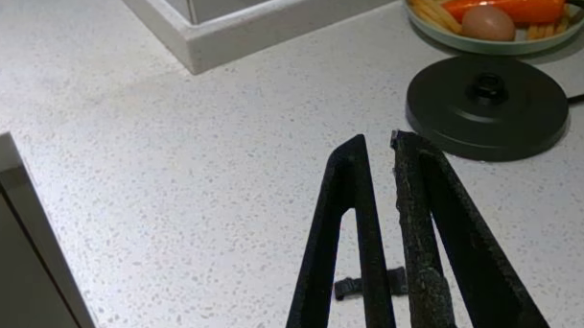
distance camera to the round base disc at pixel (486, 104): 54.3 cm.
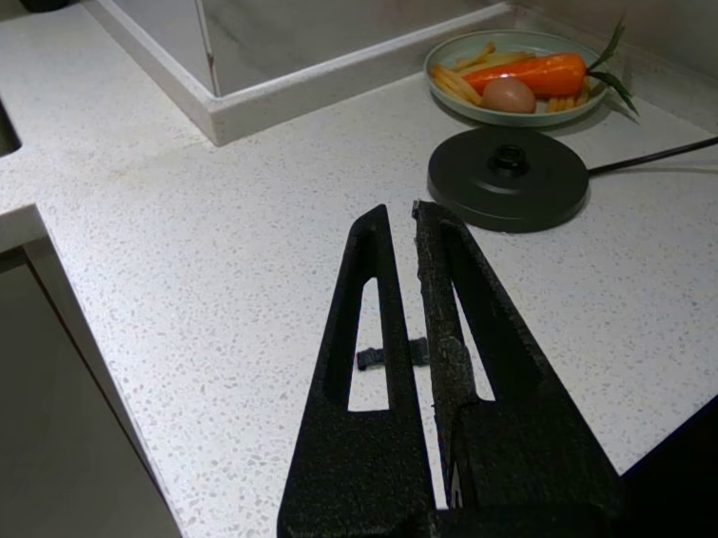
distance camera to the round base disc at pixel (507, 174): 54.4 cm.
